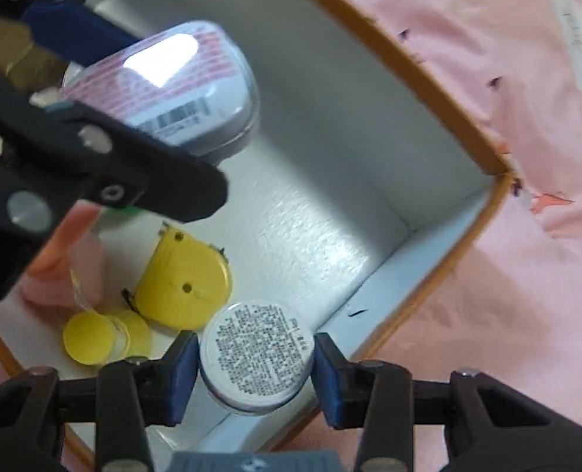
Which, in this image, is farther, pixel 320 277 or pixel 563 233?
pixel 563 233

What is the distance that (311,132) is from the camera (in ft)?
0.973

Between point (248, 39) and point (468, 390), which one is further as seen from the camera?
point (248, 39)

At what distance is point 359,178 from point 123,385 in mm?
237

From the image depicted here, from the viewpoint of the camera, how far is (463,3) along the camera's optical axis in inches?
14.21

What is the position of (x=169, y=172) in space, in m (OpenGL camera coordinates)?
(-0.029, 0.015, -0.102)

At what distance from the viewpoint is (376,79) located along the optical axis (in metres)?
0.219

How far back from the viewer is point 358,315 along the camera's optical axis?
0.699 feet

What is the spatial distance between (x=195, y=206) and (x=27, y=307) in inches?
7.02

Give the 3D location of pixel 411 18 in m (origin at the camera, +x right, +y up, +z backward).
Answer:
(0.115, 0.201, -0.365)

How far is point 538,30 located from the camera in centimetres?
37.9

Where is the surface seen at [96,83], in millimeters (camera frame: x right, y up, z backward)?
(-58, 46, -119)

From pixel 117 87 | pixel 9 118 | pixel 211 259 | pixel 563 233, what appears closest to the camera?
pixel 9 118

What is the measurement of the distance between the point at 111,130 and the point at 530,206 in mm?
357

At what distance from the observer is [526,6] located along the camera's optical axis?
373mm

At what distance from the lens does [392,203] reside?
0.289 metres

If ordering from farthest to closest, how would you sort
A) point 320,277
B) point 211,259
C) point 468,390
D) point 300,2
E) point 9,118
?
point 320,277, point 211,259, point 300,2, point 468,390, point 9,118

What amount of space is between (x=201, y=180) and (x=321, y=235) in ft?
0.574

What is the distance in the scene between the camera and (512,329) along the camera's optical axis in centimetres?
21.6

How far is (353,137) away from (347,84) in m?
0.042

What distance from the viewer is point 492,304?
0.740 feet

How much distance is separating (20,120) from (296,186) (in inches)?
9.03

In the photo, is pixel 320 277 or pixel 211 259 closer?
pixel 211 259
